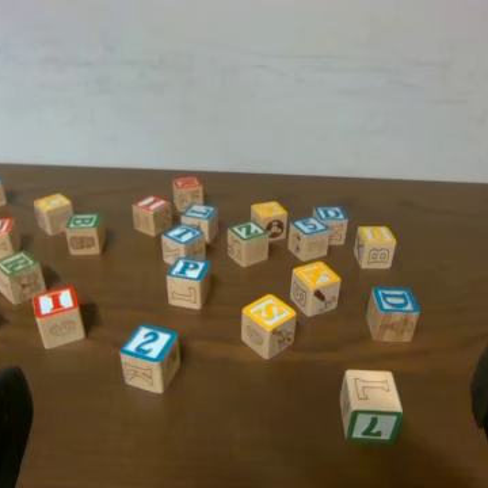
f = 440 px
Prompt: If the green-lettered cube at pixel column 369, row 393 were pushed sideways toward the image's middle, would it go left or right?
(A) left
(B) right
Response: A

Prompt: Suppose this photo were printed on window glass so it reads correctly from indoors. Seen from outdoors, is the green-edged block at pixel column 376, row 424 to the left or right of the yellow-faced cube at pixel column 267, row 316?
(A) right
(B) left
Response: B

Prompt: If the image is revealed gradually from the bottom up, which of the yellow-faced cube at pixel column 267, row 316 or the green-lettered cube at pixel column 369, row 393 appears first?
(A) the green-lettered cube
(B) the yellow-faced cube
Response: A

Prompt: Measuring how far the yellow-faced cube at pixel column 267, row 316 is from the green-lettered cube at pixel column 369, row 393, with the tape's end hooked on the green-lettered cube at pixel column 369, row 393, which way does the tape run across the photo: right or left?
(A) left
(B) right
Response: A

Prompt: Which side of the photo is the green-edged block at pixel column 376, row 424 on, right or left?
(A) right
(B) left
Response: A

